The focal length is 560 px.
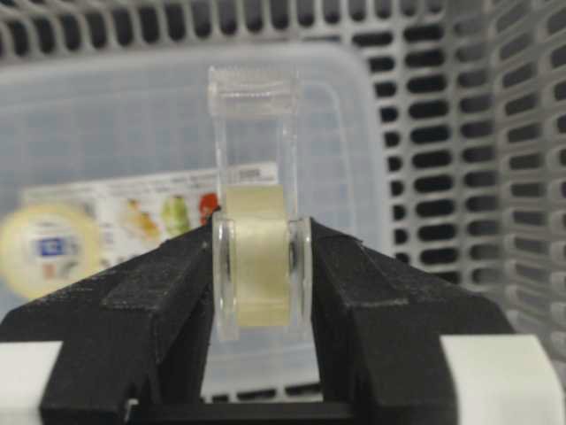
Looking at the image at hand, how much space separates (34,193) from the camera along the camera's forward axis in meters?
0.245

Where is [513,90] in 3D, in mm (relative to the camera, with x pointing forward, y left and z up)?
(290, -125, 61)

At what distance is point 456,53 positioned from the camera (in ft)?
1.056

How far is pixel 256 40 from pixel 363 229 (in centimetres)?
13.1

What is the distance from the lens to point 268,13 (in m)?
0.315

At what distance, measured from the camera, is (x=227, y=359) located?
256 mm

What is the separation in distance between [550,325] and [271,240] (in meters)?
0.206

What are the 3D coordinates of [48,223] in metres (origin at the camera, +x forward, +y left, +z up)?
(0.239, 0.096, -0.006)

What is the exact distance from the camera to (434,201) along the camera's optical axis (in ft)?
1.093

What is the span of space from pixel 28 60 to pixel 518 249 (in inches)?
11.44

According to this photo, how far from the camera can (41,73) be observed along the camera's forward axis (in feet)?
0.796

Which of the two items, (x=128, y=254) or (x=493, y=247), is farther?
(x=493, y=247)

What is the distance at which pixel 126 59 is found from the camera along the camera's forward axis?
24.4 cm

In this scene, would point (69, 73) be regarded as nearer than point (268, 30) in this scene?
Yes

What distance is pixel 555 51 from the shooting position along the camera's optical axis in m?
0.260
